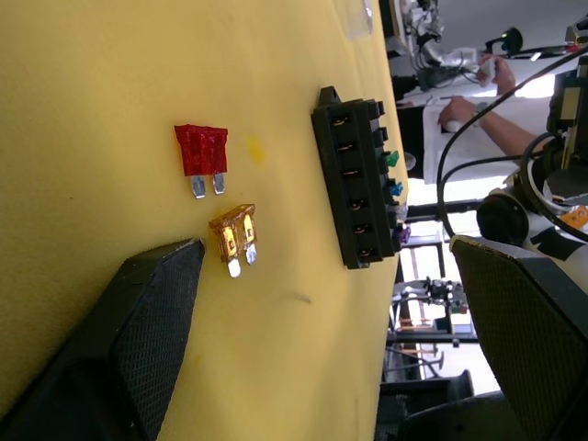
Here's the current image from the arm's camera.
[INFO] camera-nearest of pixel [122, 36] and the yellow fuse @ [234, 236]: Pixel [122, 36]
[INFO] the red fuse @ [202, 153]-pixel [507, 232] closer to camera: The red fuse @ [202, 153]
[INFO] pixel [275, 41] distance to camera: 165 mm
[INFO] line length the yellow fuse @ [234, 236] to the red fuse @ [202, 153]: 26 mm
